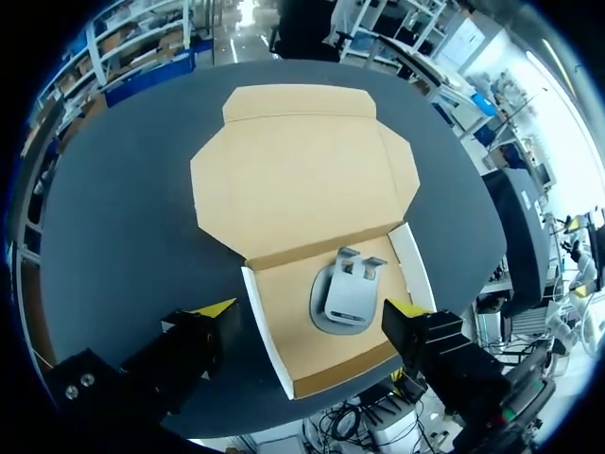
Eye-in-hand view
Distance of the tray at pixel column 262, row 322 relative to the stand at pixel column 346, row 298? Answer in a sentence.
The straight-line distance between the stand at pixel column 346, row 298 and the tray at pixel column 262, row 322 is 96 millimetres.
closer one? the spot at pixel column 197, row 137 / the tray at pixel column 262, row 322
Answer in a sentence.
The spot at pixel column 197, row 137 and the tray at pixel column 262, row 322 differ in depth, and the closer of them is the tray at pixel column 262, row 322.
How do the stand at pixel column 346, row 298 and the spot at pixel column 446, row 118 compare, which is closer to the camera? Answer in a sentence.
Of the spot at pixel column 446, row 118 and the stand at pixel column 346, row 298, the one nearer the lens is the stand at pixel column 346, row 298.
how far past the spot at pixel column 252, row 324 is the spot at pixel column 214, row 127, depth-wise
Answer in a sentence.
Subtracting the depth of the spot at pixel column 252, row 324 from that of the spot at pixel column 214, row 127 gives 66 millimetres.
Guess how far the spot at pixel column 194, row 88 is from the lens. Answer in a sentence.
Seen from the camera, the spot at pixel column 194, row 88 lies at a depth of 286 millimetres.
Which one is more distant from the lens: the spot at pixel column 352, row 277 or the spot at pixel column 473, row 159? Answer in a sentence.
Of the spot at pixel column 352, row 277 and the spot at pixel column 473, row 159, the more remote from the camera is the spot at pixel column 473, row 159.
